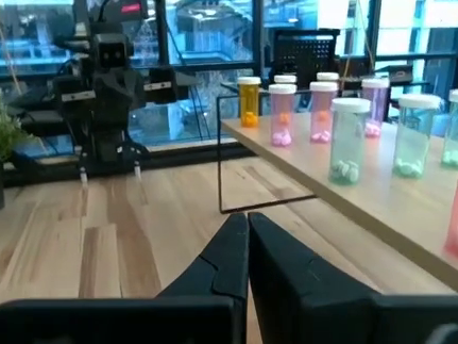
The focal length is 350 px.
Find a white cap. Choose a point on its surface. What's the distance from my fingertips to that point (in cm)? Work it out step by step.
Where the fingertips would meet: at (252, 225), depth ≈ 10.9 cm
White cap: at (350, 105), depth ≈ 23.4 cm
Ahead = object depth - fingertip depth = 23.4 - 10.9 = 12.5 cm
Right of the fingertips ≈ 7.9 cm
Down from the fingertips ≈ -6.0 cm
Straight-line distance = √(ahead² + right² + down²) = √(12.5² + 7.9² + (-6.0)²) = 16.0 cm
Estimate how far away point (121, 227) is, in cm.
50.5
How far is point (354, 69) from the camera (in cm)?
282.1
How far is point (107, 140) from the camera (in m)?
0.698
